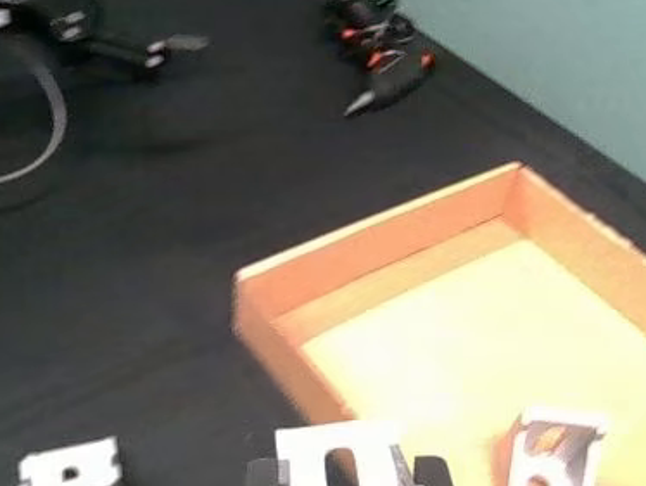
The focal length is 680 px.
Hey, which is nearer the camera, the spot at pixel column 520, row 137 or the spot at pixel column 158, row 322? Answer in a sentence.
Answer:
The spot at pixel column 158, row 322 is closer.
Range to the spot at pixel column 396, row 384? Round it. Tell me briefly.
Answer:
About 33 cm.
I need the depth offset of the spot at pixel column 626, row 139 relative to the spot at pixel column 287, row 400, please. Round it. Tell me briefly.
Answer:
49 cm more distance.
Work out how far the spot at pixel column 614, row 127 is from the camera's viewpoint. Round it. Answer in a sentence.
Answer:
That's 81 cm.
Work out how far the spot at pixel column 614, row 92 is from the camera's viewpoint. Round it. Answer in a sentence.
Answer:
I'd estimate 80 cm.
Work out how far the spot at pixel column 626, row 139 is from the spot at pixel column 520, row 137. Round it. Tell me briefly.
Answer:
Roughly 35 cm.
